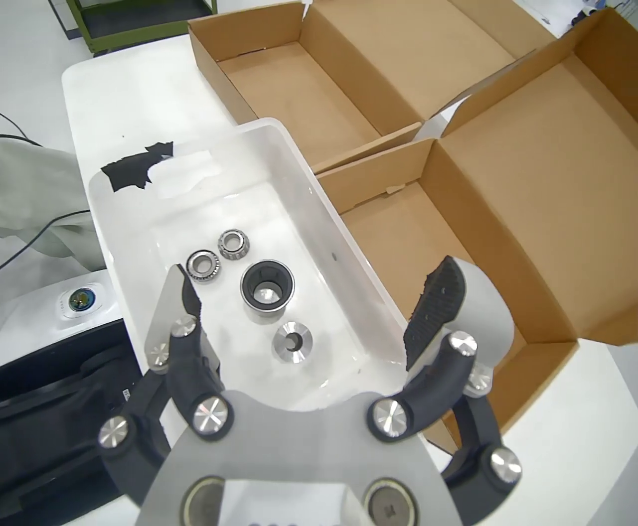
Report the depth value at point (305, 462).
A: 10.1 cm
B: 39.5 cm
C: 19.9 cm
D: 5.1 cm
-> D: 5.1 cm
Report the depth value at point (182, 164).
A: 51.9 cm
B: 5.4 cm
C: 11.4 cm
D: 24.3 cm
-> D: 24.3 cm
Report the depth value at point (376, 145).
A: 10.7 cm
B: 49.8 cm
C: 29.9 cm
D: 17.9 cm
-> C: 29.9 cm
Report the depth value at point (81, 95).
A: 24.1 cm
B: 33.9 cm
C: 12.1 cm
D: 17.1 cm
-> B: 33.9 cm
